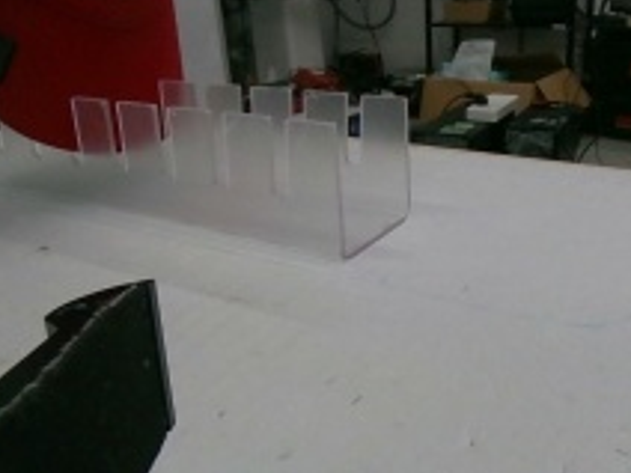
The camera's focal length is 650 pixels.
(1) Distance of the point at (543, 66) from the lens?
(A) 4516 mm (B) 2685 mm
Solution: (B) 2685 mm
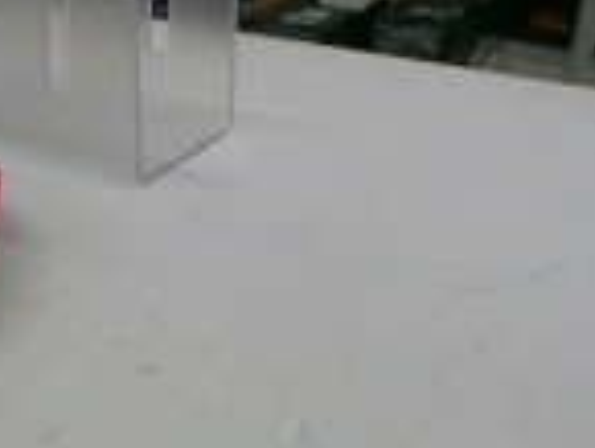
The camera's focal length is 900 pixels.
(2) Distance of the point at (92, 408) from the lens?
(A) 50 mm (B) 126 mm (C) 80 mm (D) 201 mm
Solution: (D) 201 mm
